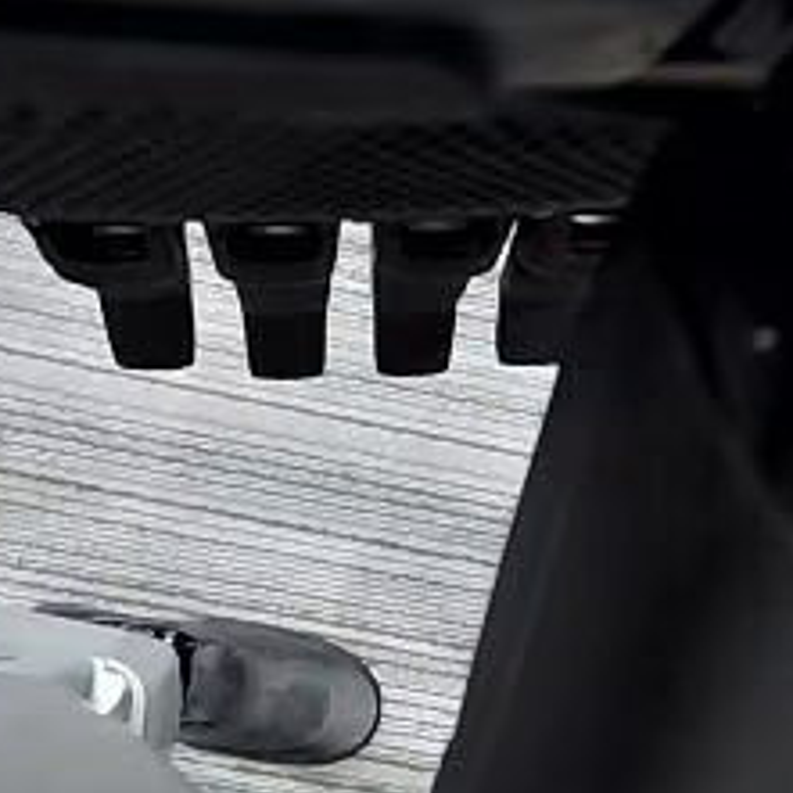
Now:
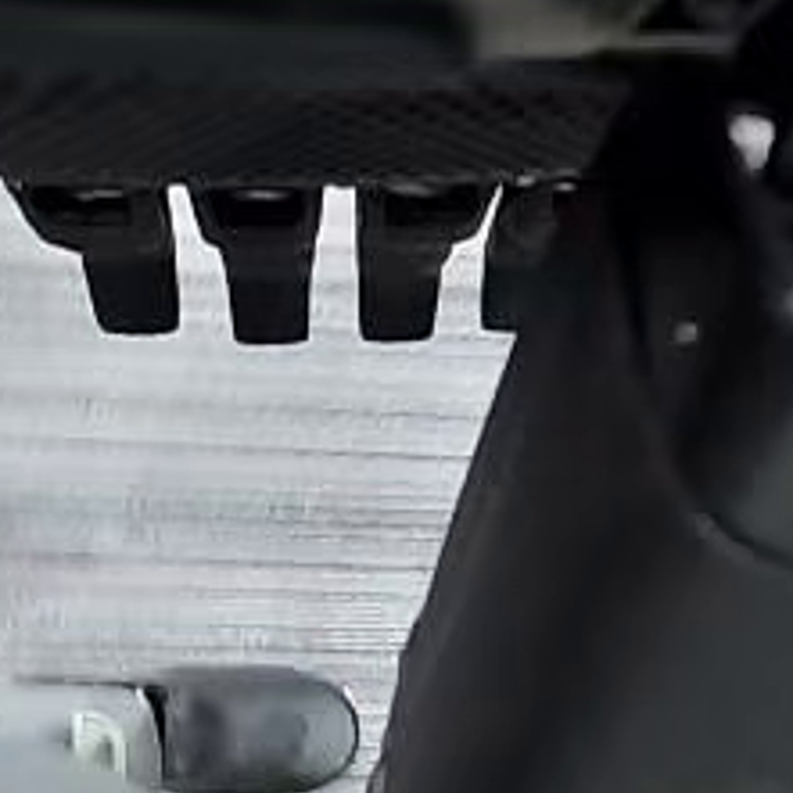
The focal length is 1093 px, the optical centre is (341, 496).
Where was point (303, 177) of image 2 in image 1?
on the gripper
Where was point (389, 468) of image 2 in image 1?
[449, 453]
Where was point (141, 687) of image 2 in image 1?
[170, 634]
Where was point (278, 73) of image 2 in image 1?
on the gripper
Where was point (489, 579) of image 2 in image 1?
on the gripper
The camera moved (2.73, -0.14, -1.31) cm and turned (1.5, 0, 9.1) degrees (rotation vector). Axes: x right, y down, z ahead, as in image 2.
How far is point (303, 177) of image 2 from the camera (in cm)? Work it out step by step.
Match in image 1: it moves with the camera, so can't triangulate
Depth by eye ≈ 8.7 cm
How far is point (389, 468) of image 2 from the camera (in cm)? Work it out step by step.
Match in image 1: (449, 453)
Lens distortion: small
With the camera's turn undone = (449, 453) rotated by (-1.5, 0, -9.1) degrees = (443, 465)
Disparity in x = 443 − 389 = 54 px
Pixels from centre = 443 − 341 = 102 px
Depth = (focal length × move right − pixels from centre × move ahead) / disparity = (1093 × 2.73 − 102 × (-1.31)) / 54 = (2983.89 − (-133.62)) / 54 = 3117.51 / 54 = 57.7 cm
